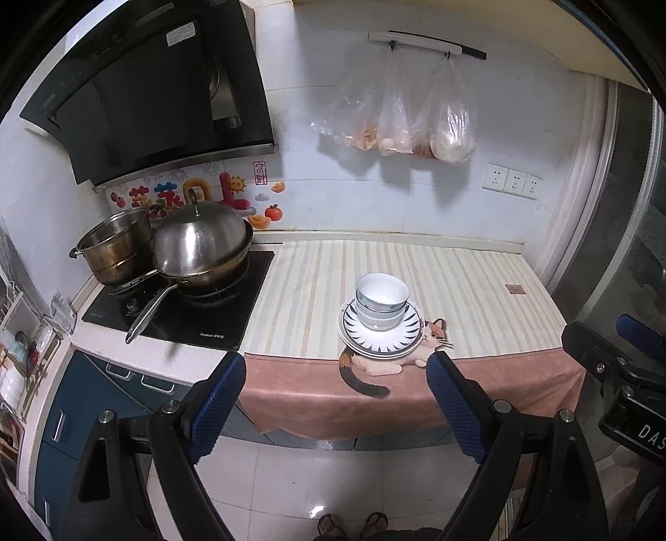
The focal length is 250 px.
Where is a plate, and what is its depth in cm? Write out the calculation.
Position in the image: (394, 342)
Edges: (338, 330), (422, 331)
Span in the image = sqrt((422 - 338)**2 + (331 - 330)**2) = 84 px
Actual span ~ 18.6 cm
Distance from the camera = focal length * actual span / span in the image = 250 * 18.6 / 84 = 55.4 cm
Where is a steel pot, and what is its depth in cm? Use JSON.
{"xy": [116, 249], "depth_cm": 54.3}
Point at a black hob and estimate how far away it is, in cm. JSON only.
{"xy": [218, 327], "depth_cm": 58.0}
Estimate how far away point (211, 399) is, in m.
0.079
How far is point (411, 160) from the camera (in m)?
0.666
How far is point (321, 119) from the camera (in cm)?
55.2
